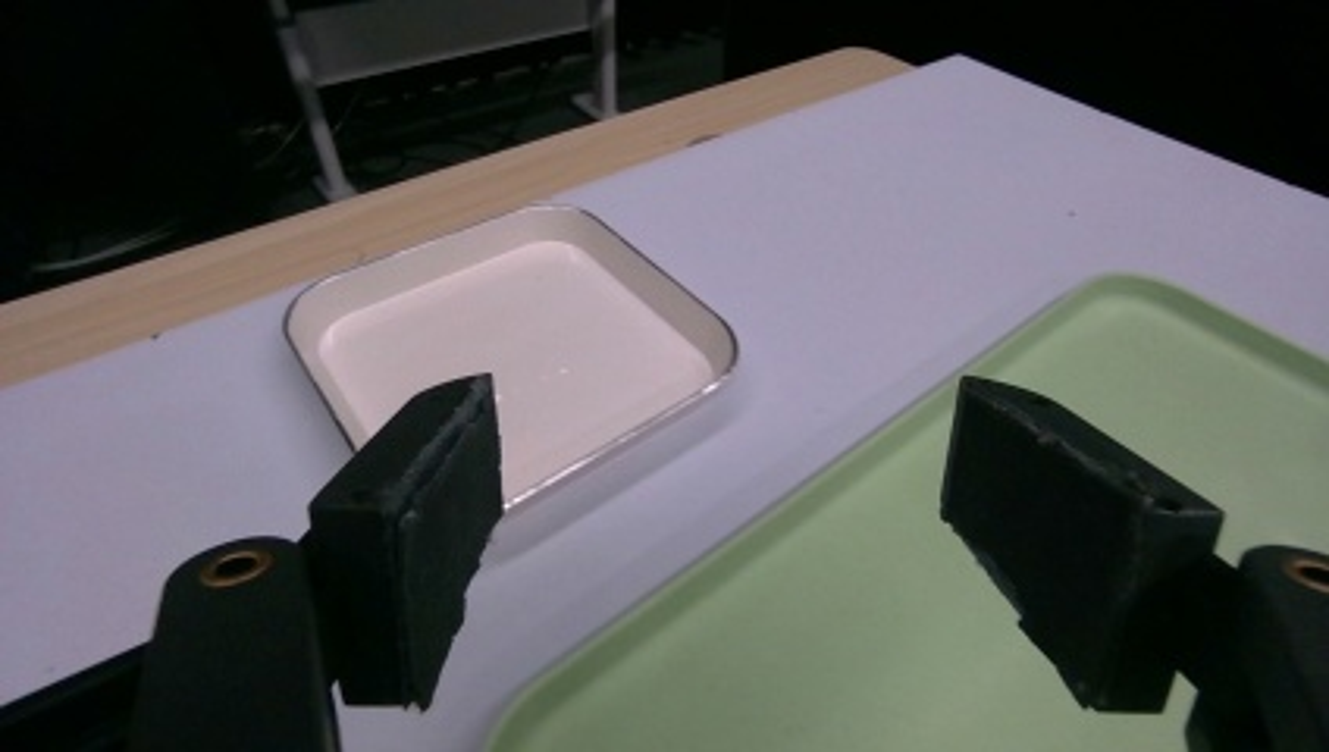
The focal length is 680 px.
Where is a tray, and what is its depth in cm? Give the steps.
Pixel: (528, 302)
Edges: (347, 434), (646, 263)
Size in the image = sqrt((646 - 347)**2 + (434 - 263)**2) = 344 px
Real size ~ 15.3 cm
Distance = focal length * real size / size in the image = 680 * 15.3 / 344 = 30.2 cm
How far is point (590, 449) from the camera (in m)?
0.270
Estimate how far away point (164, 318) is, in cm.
33.6
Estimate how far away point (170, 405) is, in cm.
27.6
